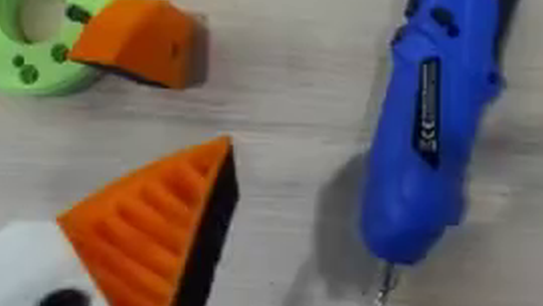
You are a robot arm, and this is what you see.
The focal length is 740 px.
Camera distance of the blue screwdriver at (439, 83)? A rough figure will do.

330 mm.

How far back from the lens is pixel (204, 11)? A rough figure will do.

399 mm.

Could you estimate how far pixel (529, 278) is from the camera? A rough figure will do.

360 mm.

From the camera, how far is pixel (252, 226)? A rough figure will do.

390 mm.

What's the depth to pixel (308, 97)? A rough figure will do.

386 mm.

